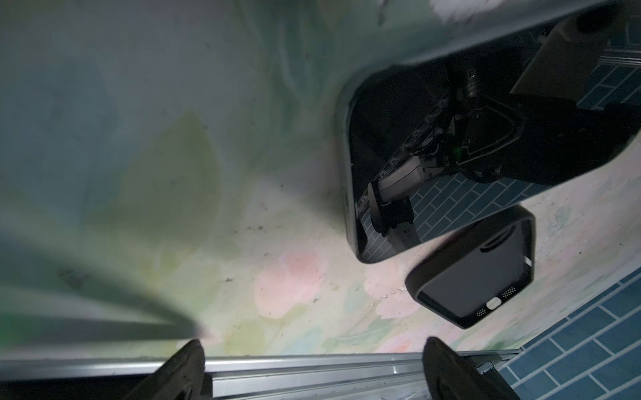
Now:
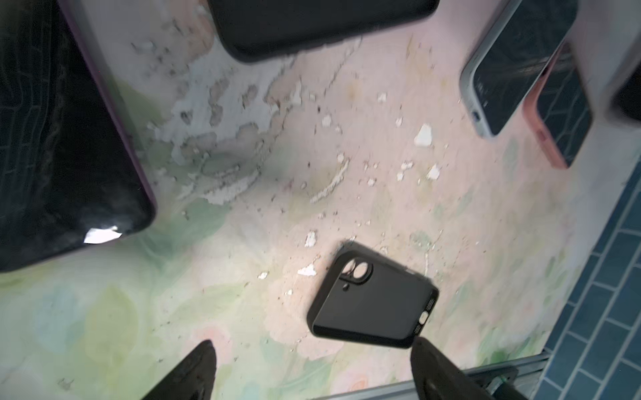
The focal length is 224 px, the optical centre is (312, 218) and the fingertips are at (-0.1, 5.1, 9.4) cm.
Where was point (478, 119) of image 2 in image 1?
out of view
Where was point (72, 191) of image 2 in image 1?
out of view
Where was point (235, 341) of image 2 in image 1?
[326, 279]
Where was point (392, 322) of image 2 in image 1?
[464, 300]
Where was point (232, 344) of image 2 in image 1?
[322, 282]
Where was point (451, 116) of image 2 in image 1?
out of view
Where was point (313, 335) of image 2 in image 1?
[406, 294]
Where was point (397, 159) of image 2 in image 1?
out of view
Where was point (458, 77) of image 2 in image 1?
out of view
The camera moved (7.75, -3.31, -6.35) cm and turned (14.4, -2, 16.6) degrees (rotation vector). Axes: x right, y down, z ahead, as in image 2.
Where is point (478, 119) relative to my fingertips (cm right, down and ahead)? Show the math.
In image 1: out of view, so can't triangulate
Estimated depth ≈ 20.2 cm
Right of the camera ≈ 15.0 cm
Down from the camera ≈ -8.4 cm
From the fingertips = (right, down, depth) − fingertips = (15.0, -8.4, 20.2) − (-0.1, 5.1, 9.4) = (15.1, -13.5, 10.8) cm
Would closing now pinch that exact spot? no
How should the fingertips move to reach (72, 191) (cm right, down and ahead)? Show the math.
In image 1: out of view, so can't triangulate
Estimated depth ≈ 10.0 cm
Right of the camera = (x − centre x) × depth / focal length = (72 − 312) × 10.0 / 224 = -10.7 cm
Down from the camera = (y − centre y) × depth / focal length = (191 − 218) × 10.0 / 224 = -1.2 cm
From the fingertips = (right, down, depth) − fingertips = (-10.7, -1.2, 10.0) − (-0.1, 5.1, 9.4) = (-10.6, -6.3, 0.6) cm
Would closing now pinch that exact spot? no
